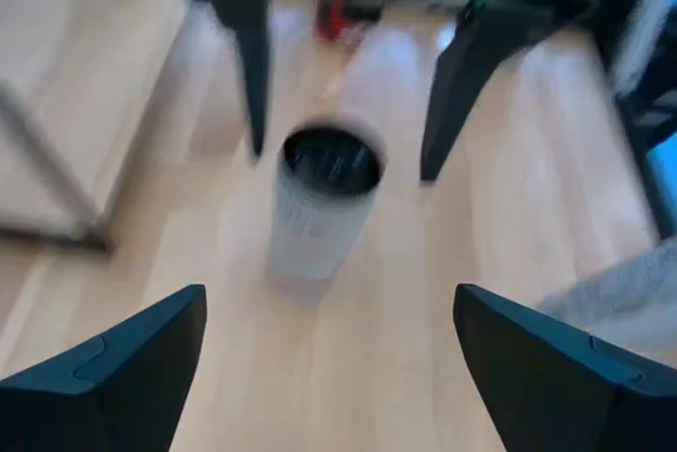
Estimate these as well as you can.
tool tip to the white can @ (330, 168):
5 in.
